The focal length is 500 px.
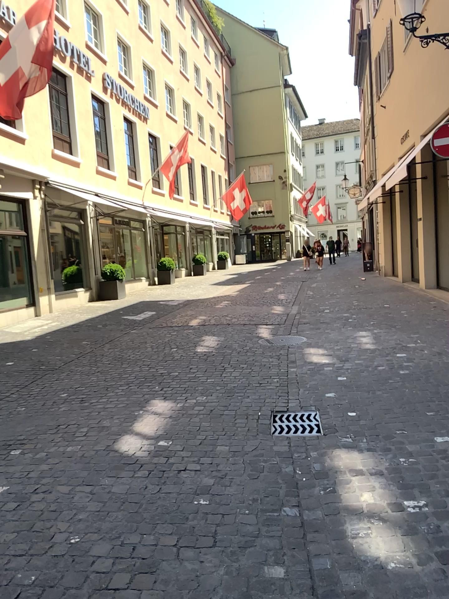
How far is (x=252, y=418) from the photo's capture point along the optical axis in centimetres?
397

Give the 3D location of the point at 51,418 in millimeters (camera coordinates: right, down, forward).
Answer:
(-1452, 1010, 4168)

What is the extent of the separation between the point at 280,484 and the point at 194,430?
3.50 ft

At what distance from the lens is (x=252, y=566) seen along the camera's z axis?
211cm

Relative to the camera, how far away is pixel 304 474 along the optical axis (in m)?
2.94

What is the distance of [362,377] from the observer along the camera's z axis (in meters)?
4.87

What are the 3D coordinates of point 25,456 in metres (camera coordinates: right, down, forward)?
(-1.37, 1.09, 3.42)

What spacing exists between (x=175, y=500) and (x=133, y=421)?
1.41 meters

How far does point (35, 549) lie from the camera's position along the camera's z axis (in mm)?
2281

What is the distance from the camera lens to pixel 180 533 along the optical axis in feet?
7.76

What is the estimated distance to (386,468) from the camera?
2945 millimetres

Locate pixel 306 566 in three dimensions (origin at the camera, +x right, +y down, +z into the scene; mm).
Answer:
(339, 1125, 2094)

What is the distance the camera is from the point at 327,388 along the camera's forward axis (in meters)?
4.64

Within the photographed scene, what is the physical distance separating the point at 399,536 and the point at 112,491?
1.54m

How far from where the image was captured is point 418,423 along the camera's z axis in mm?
3602
